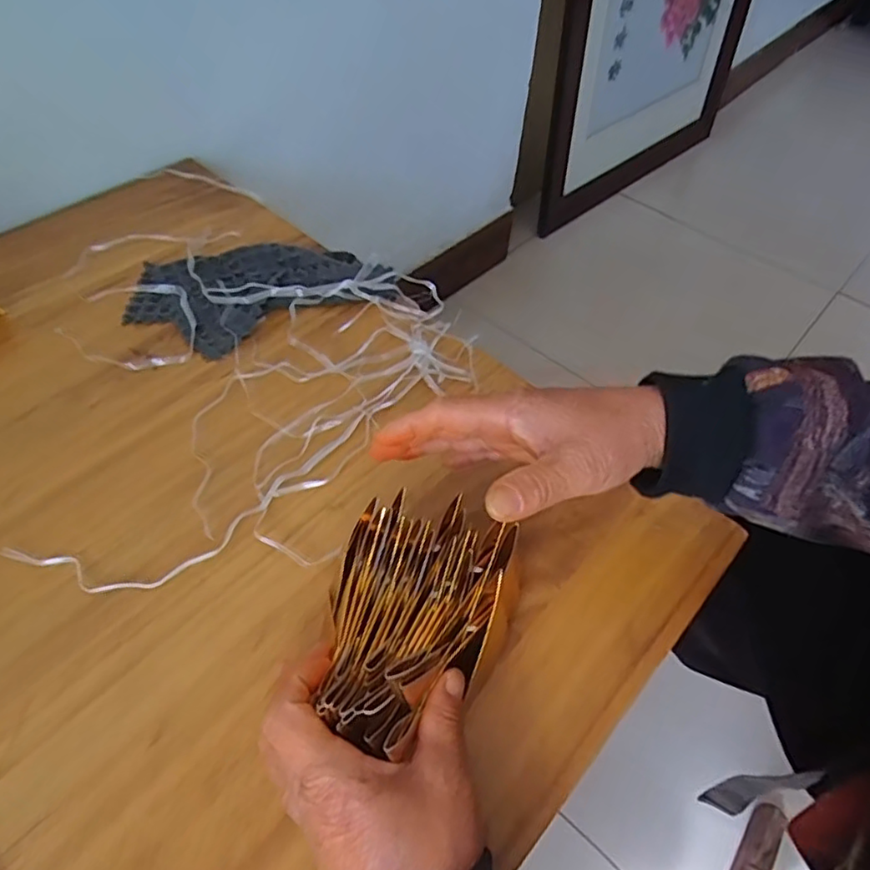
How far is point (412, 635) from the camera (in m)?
0.286
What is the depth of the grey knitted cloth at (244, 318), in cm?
52.9
